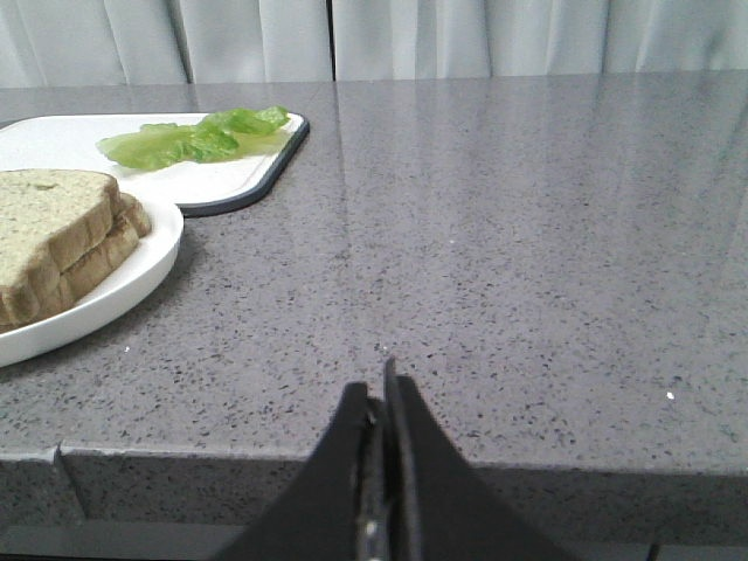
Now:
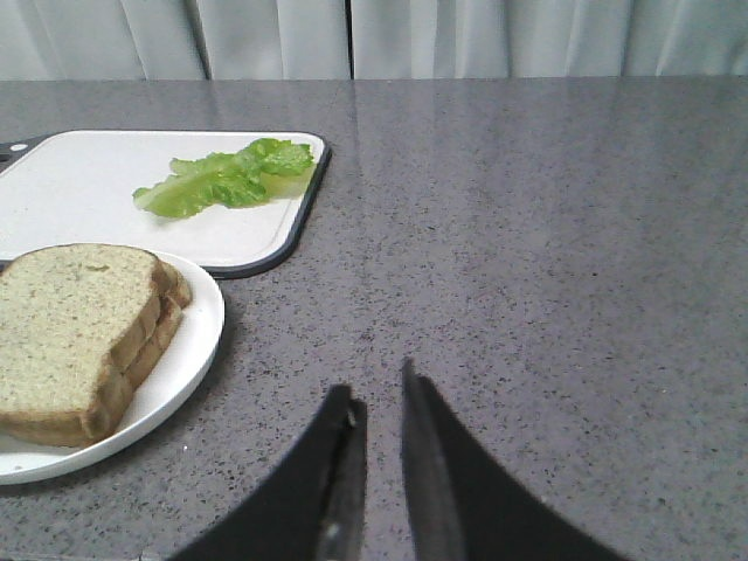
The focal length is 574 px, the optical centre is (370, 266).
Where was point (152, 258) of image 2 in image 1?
[107, 177]
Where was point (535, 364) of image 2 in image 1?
[526, 272]
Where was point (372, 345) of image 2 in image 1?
[347, 263]
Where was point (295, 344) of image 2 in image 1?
[261, 264]
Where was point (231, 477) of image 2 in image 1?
[179, 372]
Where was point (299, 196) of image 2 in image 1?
[274, 154]
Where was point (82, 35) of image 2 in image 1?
[64, 40]
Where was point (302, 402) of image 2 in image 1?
[266, 308]
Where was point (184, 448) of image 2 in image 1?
[126, 349]
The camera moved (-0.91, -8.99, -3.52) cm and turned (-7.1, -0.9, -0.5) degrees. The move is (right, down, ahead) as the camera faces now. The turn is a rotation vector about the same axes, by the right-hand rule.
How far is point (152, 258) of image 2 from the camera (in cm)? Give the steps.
Same point in image 1: (107, 177)
Lens distortion: small
With the camera's turn undone = (107, 177) rotated by (7.1, 0.9, 0.5) degrees = (112, 101)
Shift in y = 101 - 258 = -157 px
Pixels from centre = 101 - 266 = -165 px
Depth = (focal length * move down - pixels from centre * move ahead) / shift = (574 * (-8.99) - (-165) * (-3.52)) / (-157) = (-5160.26 - 580.8) / (-157) = -5741.06 / (-157) = 36.6 cm
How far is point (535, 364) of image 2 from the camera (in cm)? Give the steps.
Same point in image 1: (526, 272)
Lens distortion: small
With the camera's turn undone = (526, 272) rotated by (7.1, 0.9, 0.5) degrees = (537, 202)
Shift in y = 202 - 364 = -162 px
Pixels from centre = 202 - 266 = -64 px
Depth = (focal length * move down - pixels from centre * move ahead) / shift = (574 * (-8.99) - (-64) * (-3.52)) / (-162) = (-5160.26 - 225.28) / (-162) = -5385.54 / (-162) = 33.2 cm
